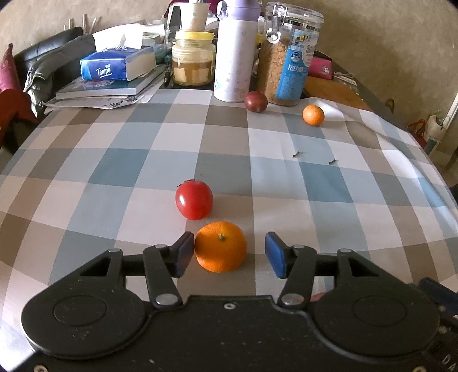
> To avoid crossing, the arm entering from the image's left edge should take which object, the blue tissue pack or the red tomato at (x=193, y=197)?
Options: the red tomato | the blue tissue pack
the blue tissue pack
> Would a depth camera at this viewpoint give the yellow-lidded jar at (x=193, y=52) a lesser depth reading than the red tomato at (x=193, y=197)?
Options: no | yes
no
> Horizontally in the camera view, the space between the blue tissue pack and the shiny red fruit at (x=255, y=100) lies on which side of the shiny red fruit at (x=255, y=100), right or left?
Options: right | left
left
> If a second camera were placed far out along the first camera's view direction, facing back at it, which object would it see as closer, the blue tissue pack or the red tomato at (x=193, y=197)?
Options: the blue tissue pack | the red tomato
the blue tissue pack
> If the blue tissue pack and the small orange at (x=220, y=245) swapped places, would the blue tissue pack look bigger to the camera afterward?
Options: no | yes
yes
